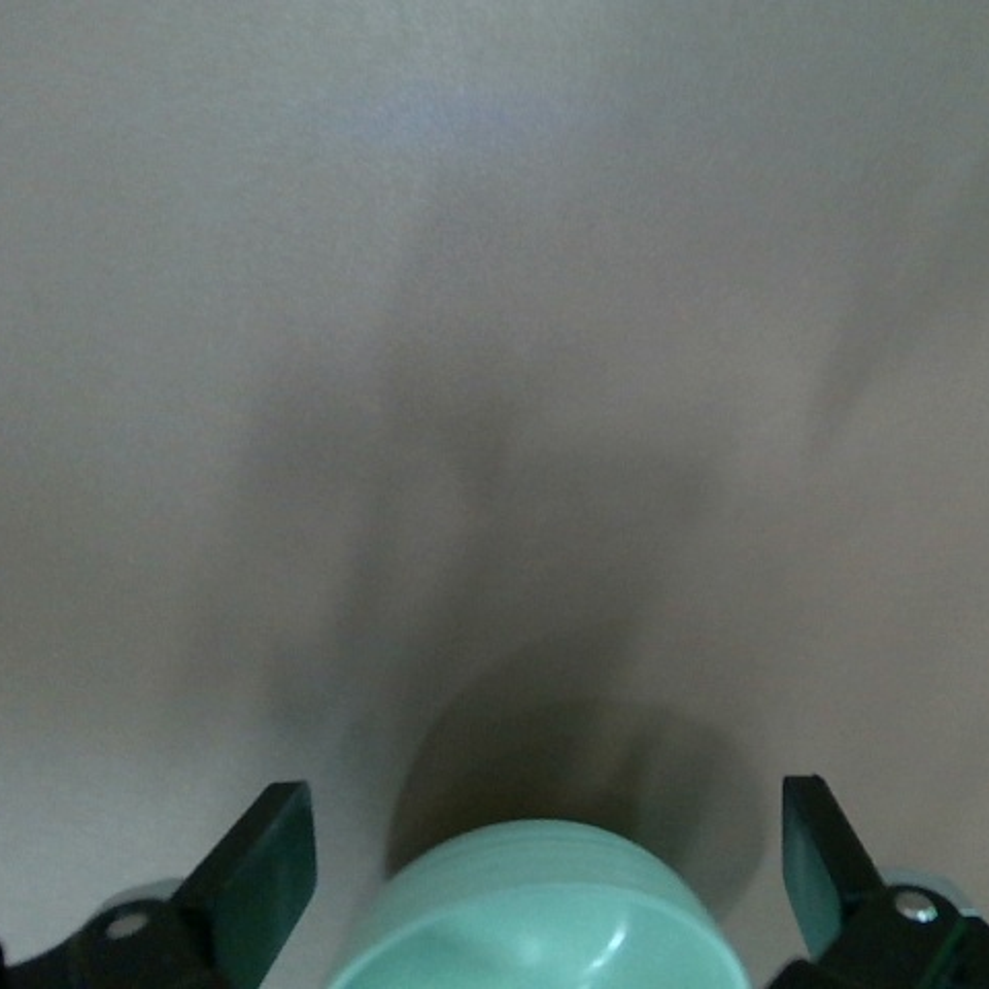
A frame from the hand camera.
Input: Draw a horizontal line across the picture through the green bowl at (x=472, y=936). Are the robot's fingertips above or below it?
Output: above
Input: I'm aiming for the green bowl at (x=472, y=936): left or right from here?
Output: left
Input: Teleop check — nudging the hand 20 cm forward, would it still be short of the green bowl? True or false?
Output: false
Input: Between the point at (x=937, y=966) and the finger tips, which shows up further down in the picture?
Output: the point at (x=937, y=966)
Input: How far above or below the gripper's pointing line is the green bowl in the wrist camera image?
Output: down: 9.4 cm
